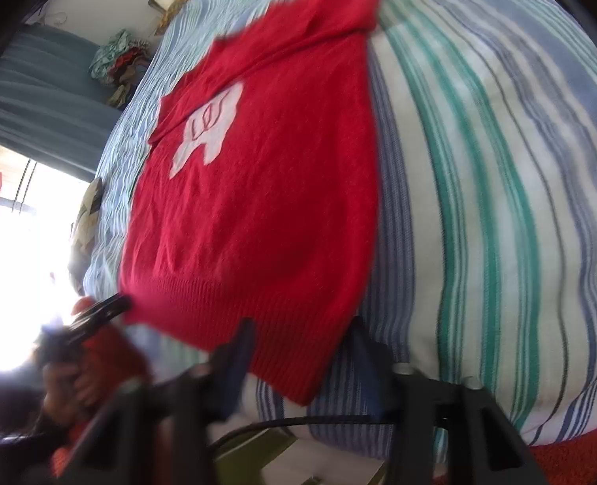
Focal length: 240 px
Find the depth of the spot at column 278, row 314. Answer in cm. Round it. 12
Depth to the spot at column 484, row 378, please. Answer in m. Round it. 0.07
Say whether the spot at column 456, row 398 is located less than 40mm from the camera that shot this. No
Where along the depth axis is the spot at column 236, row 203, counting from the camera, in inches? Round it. 6
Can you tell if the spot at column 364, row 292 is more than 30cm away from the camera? No
